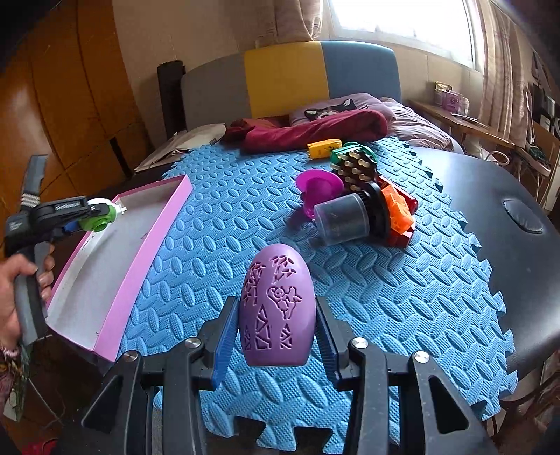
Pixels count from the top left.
Q1. Is the 8 cm opening of the gripper too small for the purple egg-shaped case @ (x=277, y=305)?
[A] Yes
[B] No
A1. [B] No

Q2. The purple egg-shaped case @ (x=277, y=305): which way does the red cloth @ (x=362, y=125) have to move to get there, right or left?
[A] left
[B] right
A2. [A] left

Q3. For the purple egg-shaped case @ (x=277, y=305) to reach the red cloth @ (x=362, y=125), which vertical direction in the image does it need to move?
[A] down
[B] up
A3. [B] up

Q4. In camera depth, does carrying the purple egg-shaped case @ (x=277, y=305) to the red cloth @ (x=362, y=125) take it farther from the lens or closer to the lens?
[A] farther
[B] closer
A4. [A] farther

